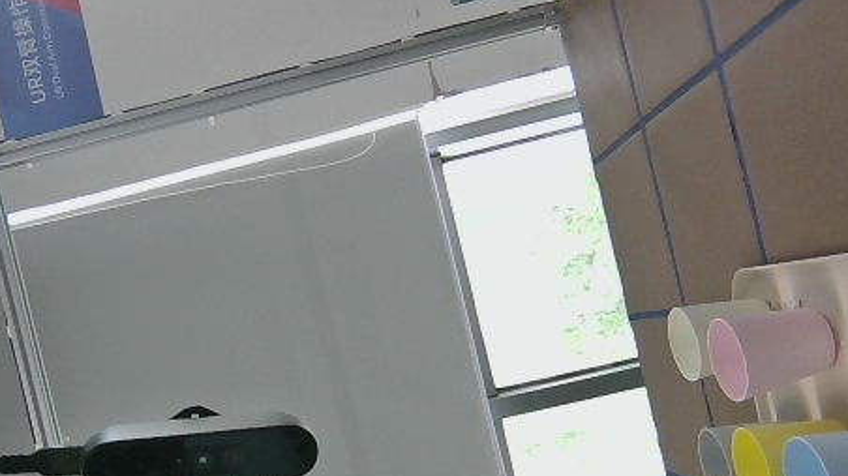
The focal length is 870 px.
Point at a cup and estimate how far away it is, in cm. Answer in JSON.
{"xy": [762, 351], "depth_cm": 73.1}
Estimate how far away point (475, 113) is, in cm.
252.4
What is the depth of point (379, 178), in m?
2.56
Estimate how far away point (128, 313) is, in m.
2.64
